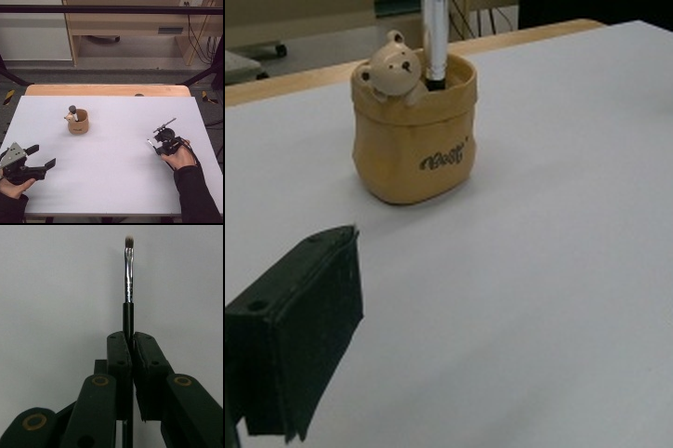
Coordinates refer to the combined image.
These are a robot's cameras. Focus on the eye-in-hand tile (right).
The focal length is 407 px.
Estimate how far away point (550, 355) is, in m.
0.199
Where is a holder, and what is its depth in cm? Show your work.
Location: (414, 141)
Opposite edges: (413, 51), (413, 202)
Size in the image = 202 - 51 = 151 px
True size ~ 9.5 cm
Depth = focal length * true size / size in the image = 407 * 9.5 / 151 = 25.6 cm
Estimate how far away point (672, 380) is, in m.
0.193
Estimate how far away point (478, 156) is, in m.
0.327
